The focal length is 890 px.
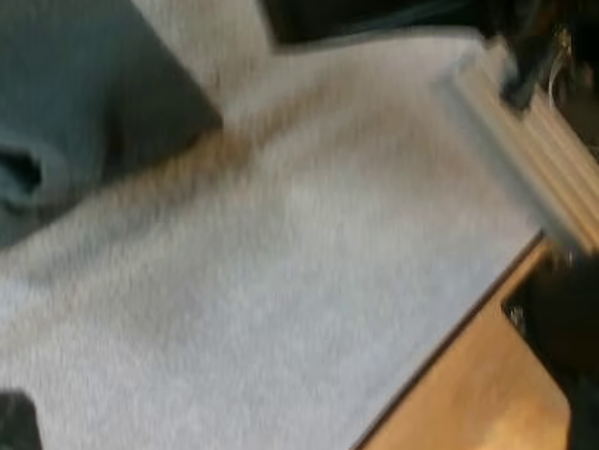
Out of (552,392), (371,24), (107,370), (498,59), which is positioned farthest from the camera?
(498,59)

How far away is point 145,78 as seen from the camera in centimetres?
44.3

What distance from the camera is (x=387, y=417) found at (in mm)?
456

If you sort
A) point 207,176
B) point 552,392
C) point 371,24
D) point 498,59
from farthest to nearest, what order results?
point 498,59 > point 552,392 > point 207,176 > point 371,24

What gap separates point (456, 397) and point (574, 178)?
204 mm

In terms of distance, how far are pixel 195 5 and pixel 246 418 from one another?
0.23 meters

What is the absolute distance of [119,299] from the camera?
393mm

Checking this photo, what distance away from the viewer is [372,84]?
1.840 feet

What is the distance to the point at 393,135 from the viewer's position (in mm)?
552

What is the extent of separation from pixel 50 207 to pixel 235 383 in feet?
0.38

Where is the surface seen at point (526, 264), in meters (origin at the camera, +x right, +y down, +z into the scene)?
(0.144, 0.025, 0.574)

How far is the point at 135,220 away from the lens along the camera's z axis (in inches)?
16.33

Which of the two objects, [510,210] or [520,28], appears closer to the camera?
[520,28]

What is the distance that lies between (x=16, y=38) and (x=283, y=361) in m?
0.20

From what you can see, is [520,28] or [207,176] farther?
[207,176]

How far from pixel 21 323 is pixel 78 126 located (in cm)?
9.9

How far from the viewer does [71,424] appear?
357mm

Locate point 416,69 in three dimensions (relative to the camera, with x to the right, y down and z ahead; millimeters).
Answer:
(77, -103, 593)

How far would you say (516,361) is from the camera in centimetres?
53.2

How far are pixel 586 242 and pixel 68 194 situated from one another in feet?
1.17

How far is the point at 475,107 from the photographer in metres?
0.59

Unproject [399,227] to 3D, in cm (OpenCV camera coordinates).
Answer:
(5.8, 0.2, 52.0)

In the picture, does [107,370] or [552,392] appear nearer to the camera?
[107,370]
